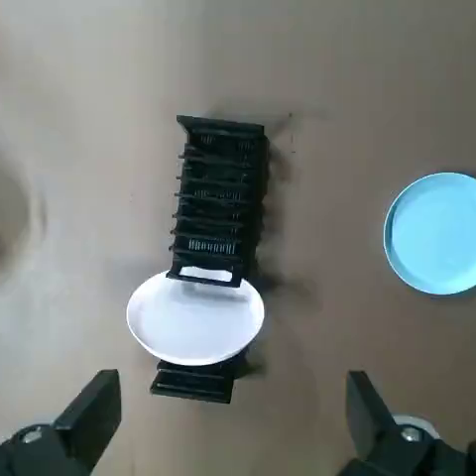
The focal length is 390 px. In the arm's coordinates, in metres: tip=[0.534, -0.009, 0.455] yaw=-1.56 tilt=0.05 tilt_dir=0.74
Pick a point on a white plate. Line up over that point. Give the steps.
White plate: pixel (195, 319)
Where the gripper would land: (262, 252)
Offset right in the picture ~ -0.093 m
Offset up in the picture ~ -0.086 m
Picture right, in the arm's axes = (cos(yaw), sin(yaw)) = (cos(-1.56), sin(-1.56)) = (0.011, -1.000)
Picture up, in the arm's axes = (-sin(yaw), cos(yaw)) = (1.000, 0.011)
Move = offset right * picture right + offset up * picture up = -0.093 * (0.011, -1.000) + (-0.086) * (1.000, 0.011) = (-0.087, 0.092) m
Goal = tip + move = (0.534, -0.009) + (-0.087, 0.092) = (0.447, 0.083) m
Distance to move = sqrt((-0.087)**2 + 0.092**2) = 0.127 m
Lined up before the move (within 0.02 m)? 0.127 >= 0.02, so no
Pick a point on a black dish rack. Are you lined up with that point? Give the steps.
Black dish rack: pixel (217, 198)
Where the gripper would land: (262, 252)
Offset right in the picture ~ -0.065 m
Offset up in the picture ~ 0.083 m
Picture right, in the arm's axes = (cos(yaw), sin(yaw)) = (cos(-1.56), sin(-1.56)) = (0.011, -1.000)
Picture up, in the arm's axes = (-sin(yaw), cos(yaw)) = (1.000, 0.011)
Move = offset right * picture right + offset up * picture up = -0.065 * (0.011, -1.000) + 0.083 * (1.000, 0.011) = (0.082, 0.066) m
Goal = tip + move = (0.534, -0.009) + (0.082, 0.066) = (0.616, 0.057) m
Distance to move = sqrt(0.082**2 + 0.066**2) = 0.105 m
Lined up (within 0.02 m)? 0.105 >= 0.02, so no
